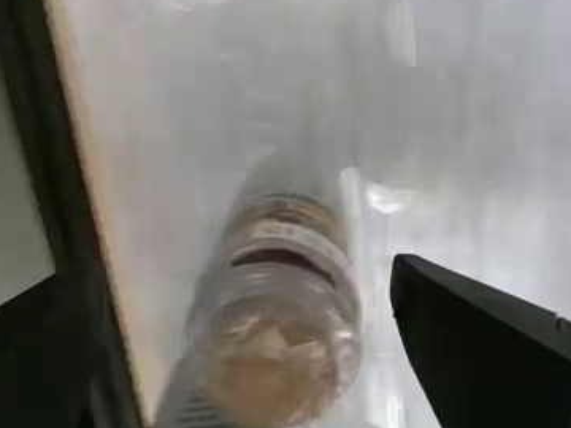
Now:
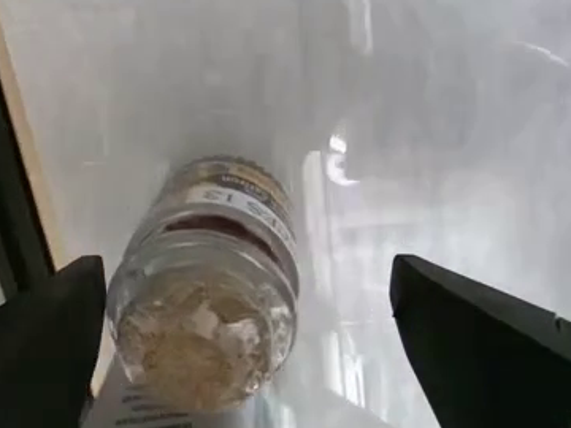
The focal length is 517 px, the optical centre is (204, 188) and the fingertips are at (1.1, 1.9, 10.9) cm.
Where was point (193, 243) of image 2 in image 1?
[261, 274]
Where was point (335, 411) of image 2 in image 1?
out of view
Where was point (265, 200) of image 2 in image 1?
[322, 231]
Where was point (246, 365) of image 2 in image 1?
[317, 384]
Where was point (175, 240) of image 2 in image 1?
[245, 272]
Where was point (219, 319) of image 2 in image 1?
[288, 342]
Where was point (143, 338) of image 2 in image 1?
[221, 362]
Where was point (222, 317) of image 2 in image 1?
[291, 341]
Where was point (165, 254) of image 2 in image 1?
[236, 285]
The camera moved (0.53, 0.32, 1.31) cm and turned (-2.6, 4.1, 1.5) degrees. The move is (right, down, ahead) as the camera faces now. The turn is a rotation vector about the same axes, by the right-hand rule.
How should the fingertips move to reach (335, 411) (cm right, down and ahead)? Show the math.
Match in image 1: out of view, so can't triangulate
Depth ≈ 17.7 cm
Right of the camera = (x − centre x) × depth ÷ focal length = (335 − 204) × 17.7 ÷ 517 = 4.5 cm
Down from the camera = (y − centre y) × depth ÷ focal length = (411 − 188) × 17.7 ÷ 517 = 7.6 cm
From the fingertips = (right, down, depth) − fingertips = (4.5, 7.6, 17.7) − (1.1, 1.9, 10.9) = (3.4, 5.7, 6.8) cm
Is that point where the fingertips would close? no
